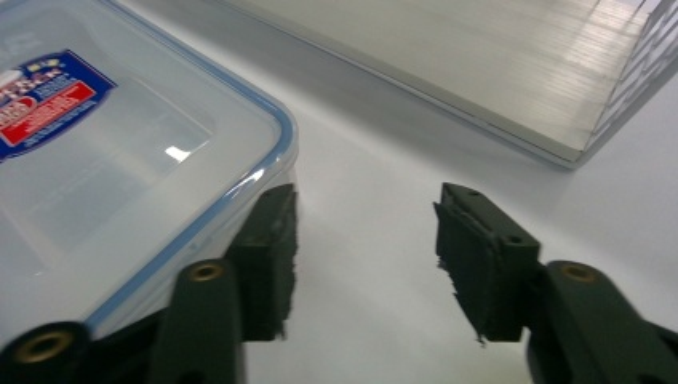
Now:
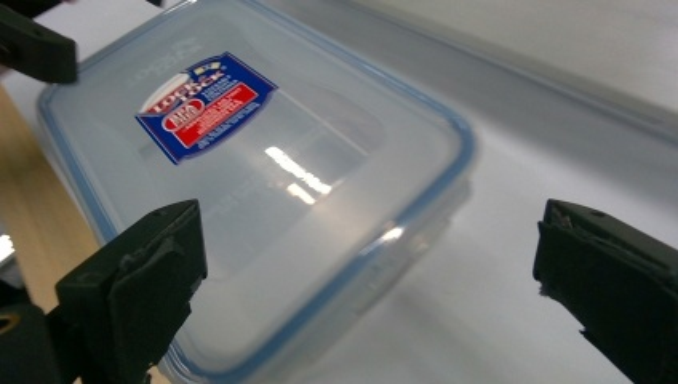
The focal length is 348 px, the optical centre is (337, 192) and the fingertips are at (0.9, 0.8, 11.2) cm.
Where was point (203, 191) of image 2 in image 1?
[28, 188]
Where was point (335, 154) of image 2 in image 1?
[166, 148]
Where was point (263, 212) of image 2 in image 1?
[89, 205]
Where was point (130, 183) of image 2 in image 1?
out of view
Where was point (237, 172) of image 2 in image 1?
[66, 168]
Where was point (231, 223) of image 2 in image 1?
[55, 217]
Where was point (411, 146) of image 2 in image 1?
[238, 137]
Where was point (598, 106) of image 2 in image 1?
[432, 102]
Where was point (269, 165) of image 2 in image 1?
[101, 160]
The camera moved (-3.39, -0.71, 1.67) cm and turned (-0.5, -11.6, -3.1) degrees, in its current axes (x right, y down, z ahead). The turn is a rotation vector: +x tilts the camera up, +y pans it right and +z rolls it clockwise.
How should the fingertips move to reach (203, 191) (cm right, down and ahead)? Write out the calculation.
Match in image 1: (28, 188)
Lens distortion: small
Without the rotation = (28, 188) rotated by (0.5, 11.6, 3.1) degrees = (137, 173)
Parallax in x = 137 - 203 = -66 px
Pixels from centre = 137 - 337 = -200 px
Depth = (focal length × move right - pixels from centre × move ahead) / parallax = (348 × (-3.39) - (-200) × 1.67) / (-66) = (-1179.72 - (-334)) / (-66) = -845.72 / (-66) = 12.8 cm
Right of the camera = (x - centre x) × depth / focal length = (203 - 337) × 12.8 / 348 = -4.9 cm
Down from the camera = (y - centre y) × depth / focal length = (191 - 192) × 12.8 / 348 = 0.0 cm
From the fingertips = (right, down, depth) - fingertips = (-4.9, 0.0, 12.8) - (0.9, 0.8, 11.2) = (-5.8, -0.8, 1.6) cm
Between the fingers? no
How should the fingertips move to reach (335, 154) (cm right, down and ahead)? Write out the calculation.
Match in image 1: (166, 148)
Lens distortion: small
Without the rotation = (166, 148) rotated by (0.5, 11.6, 3.1) degrees = (249, 141)
Parallax in x = 249 - 335 = -86 px
Pixels from centre = 249 - 337 = -88 px
Depth = (focal length × move right - pixels from centre × move ahead) / parallax = (348 × (-3.39) - (-88) × 1.67) / (-86) = (-1179.72 - (-146.96)) / (-86) = -1032.76 / (-86) = 12.0 cm
Right of the camera = (x - centre x) × depth / focal length = (335 - 337) × 12.0 / 348 = -0.1 cm
Down from the camera = (y - centre y) × depth / focal length = (154 - 192) × 12.0 / 348 = -1.3 cm
From the fingertips = (right, down, depth) - fingertips = (-0.1, -1.3, 12.0) - (0.9, 0.8, 11.2) = (-1.0, -2.1, 0.8) cm
Between the fingers? no
